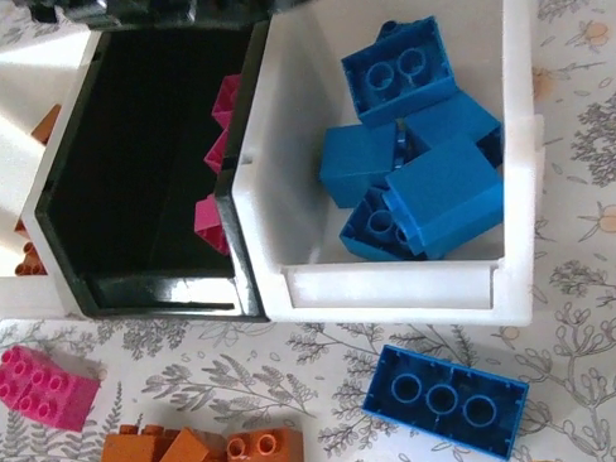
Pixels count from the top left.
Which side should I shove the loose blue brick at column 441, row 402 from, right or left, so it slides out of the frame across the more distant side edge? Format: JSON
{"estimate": "right"}
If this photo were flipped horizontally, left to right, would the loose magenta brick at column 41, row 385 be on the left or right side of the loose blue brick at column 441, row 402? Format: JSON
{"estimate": "right"}
